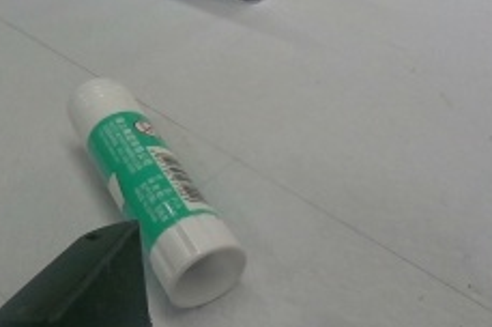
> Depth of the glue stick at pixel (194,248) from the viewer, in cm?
12.8 centimeters
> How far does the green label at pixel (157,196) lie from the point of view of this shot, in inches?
5.5 inches
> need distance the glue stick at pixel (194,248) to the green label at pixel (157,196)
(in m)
0.023 meters
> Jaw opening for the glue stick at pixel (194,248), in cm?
2.3 centimeters
